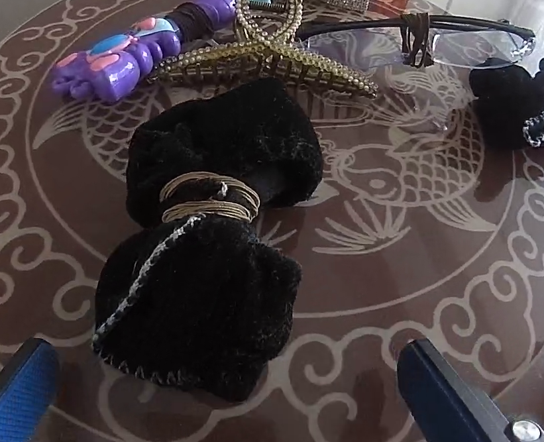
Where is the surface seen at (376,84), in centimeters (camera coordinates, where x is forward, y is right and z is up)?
(21.8, 6.0, 7.6)

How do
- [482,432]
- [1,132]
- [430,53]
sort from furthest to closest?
[430,53] → [1,132] → [482,432]

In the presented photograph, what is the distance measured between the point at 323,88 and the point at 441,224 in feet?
0.295

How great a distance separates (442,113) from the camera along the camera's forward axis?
8.41 inches

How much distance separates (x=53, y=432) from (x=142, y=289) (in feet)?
0.205

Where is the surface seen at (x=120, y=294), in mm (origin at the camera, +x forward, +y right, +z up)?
(107, -42, -20)

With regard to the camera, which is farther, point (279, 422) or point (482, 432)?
point (279, 422)

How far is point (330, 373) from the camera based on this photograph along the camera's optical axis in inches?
5.22

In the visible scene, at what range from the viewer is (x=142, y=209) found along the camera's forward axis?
0.128 m

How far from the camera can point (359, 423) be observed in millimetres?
124

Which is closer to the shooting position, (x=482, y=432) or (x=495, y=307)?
(x=482, y=432)

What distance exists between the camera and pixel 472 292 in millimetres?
156

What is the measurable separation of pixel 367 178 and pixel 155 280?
0.360 ft

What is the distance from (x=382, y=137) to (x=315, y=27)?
7.2 centimetres

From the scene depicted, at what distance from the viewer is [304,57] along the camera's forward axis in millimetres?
183

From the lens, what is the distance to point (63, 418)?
0.363 ft

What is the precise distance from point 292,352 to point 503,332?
0.092m

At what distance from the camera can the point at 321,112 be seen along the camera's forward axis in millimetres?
198

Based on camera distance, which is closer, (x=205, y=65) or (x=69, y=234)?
(x=69, y=234)

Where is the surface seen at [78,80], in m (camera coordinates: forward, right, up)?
(0.164, -0.086, 0.065)

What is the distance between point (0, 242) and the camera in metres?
0.139

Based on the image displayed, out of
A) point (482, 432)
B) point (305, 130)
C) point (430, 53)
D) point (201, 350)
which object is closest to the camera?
point (482, 432)

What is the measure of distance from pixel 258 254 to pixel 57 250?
0.086 metres
